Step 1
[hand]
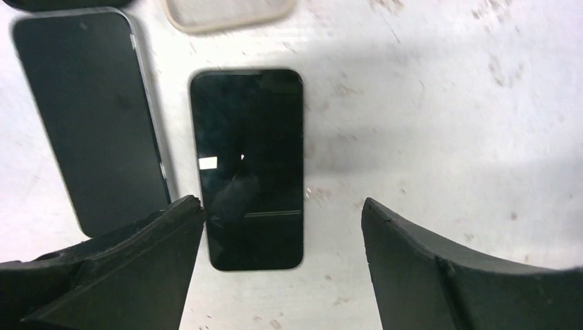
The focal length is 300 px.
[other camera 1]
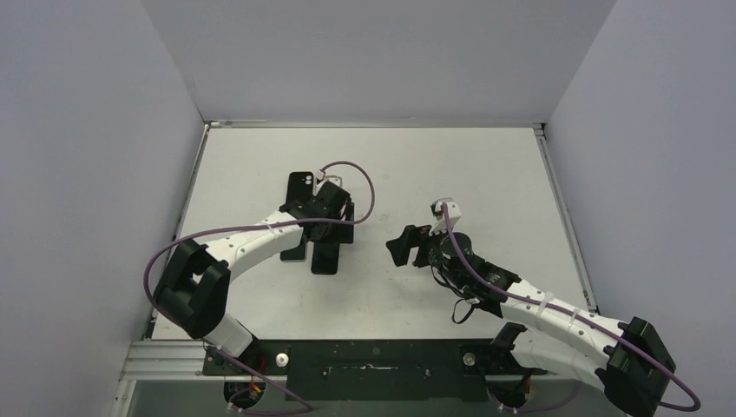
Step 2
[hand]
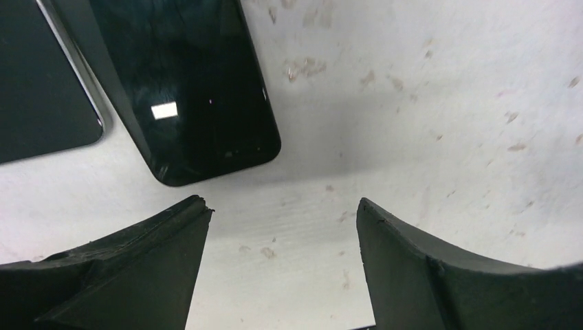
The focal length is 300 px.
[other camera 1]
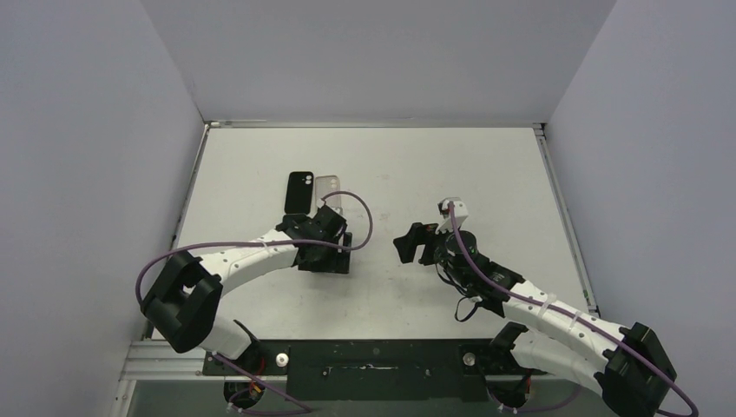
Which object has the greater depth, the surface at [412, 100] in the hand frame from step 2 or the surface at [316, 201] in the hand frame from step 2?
The surface at [316, 201] in the hand frame from step 2
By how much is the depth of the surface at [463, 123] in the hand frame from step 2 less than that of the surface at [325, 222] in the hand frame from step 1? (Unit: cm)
5.1 centimetres
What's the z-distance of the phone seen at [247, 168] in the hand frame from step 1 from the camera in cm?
20.5 centimetres
